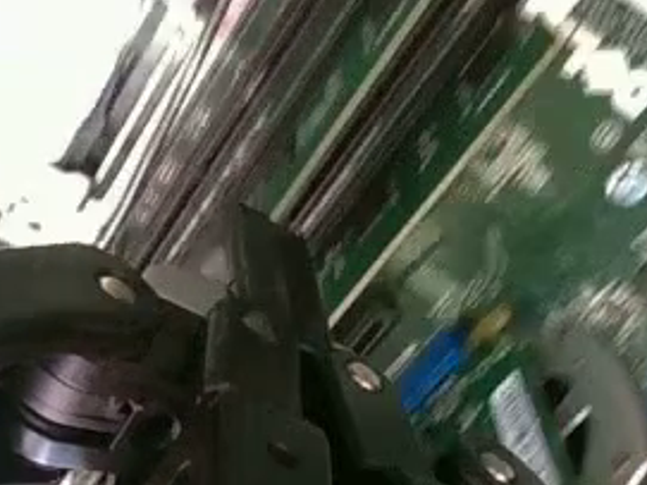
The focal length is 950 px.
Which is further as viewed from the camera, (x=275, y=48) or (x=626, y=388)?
(x=275, y=48)

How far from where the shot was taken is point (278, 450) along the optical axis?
0.096 metres

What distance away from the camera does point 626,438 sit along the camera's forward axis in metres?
0.155

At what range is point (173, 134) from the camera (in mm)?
189

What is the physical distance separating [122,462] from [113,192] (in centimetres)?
9.0

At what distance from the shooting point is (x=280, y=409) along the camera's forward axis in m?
0.104

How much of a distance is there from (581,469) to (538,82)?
73 mm

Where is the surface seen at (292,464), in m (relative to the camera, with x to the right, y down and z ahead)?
(-0.003, 0.023, 0.096)

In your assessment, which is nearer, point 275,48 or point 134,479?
point 134,479

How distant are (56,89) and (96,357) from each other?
0.084m

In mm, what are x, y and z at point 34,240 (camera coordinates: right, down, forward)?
(-62, -1, 198)

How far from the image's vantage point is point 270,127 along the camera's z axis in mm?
189

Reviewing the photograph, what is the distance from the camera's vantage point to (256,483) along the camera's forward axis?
0.088m

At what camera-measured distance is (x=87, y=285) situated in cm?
11.4

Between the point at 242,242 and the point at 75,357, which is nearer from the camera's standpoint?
the point at 75,357

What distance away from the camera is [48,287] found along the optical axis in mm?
108
